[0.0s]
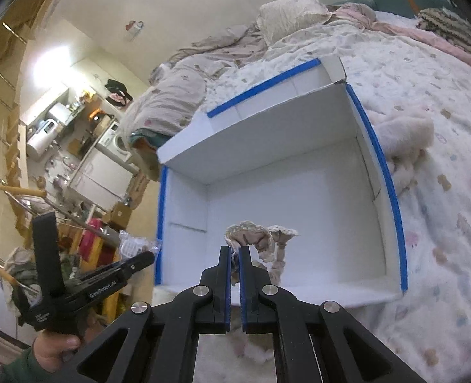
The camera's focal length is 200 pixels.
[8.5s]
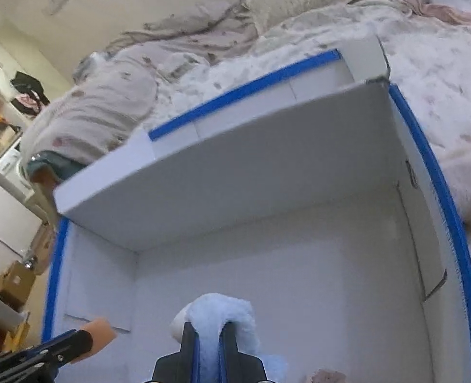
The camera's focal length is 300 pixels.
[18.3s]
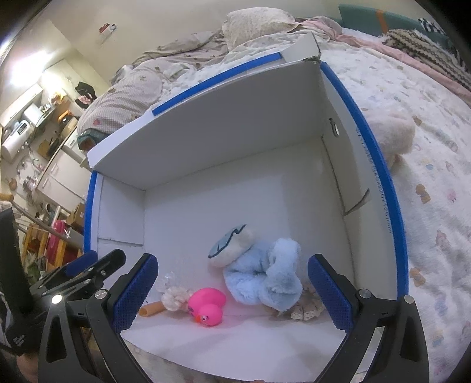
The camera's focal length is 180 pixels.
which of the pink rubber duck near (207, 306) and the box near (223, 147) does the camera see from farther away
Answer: The box.
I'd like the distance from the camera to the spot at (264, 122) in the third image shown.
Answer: 0.18 m.
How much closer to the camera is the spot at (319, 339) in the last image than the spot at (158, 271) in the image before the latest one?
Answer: 0.23 m.
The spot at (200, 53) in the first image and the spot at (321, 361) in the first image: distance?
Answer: 1.66 m.
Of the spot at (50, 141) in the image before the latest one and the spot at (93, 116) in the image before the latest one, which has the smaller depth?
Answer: The spot at (50, 141) in the image before the latest one.
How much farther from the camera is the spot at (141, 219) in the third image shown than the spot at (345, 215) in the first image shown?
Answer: 0.05 m.
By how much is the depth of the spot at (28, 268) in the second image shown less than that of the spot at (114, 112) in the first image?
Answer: 0.75 m.
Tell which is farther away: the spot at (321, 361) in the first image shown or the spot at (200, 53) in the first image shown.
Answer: The spot at (200, 53) in the first image shown.
